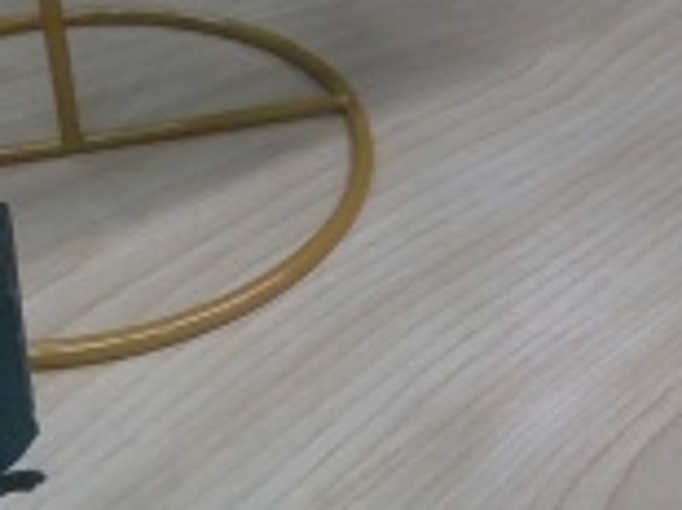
1. Tell me: point (253, 186) or point (530, 37), which is nearer the camera?
point (253, 186)
2. Tell me: point (653, 353) or point (398, 59), which is nearer the camera?
point (653, 353)
3. Tell me: point (107, 265) or point (182, 46), which is nearer the camera?
point (107, 265)
4. Is the camera more than 10 inches away from point (55, 459)?
no
5. How far is point (107, 265) away from point (398, 59)?
5.0 inches
6. Taking depth into account, what's the distance between point (182, 46) and point (653, 353)?
7.2 inches
7. Length of the straight line joining point (55, 459) and point (253, 186)?
3.6 inches
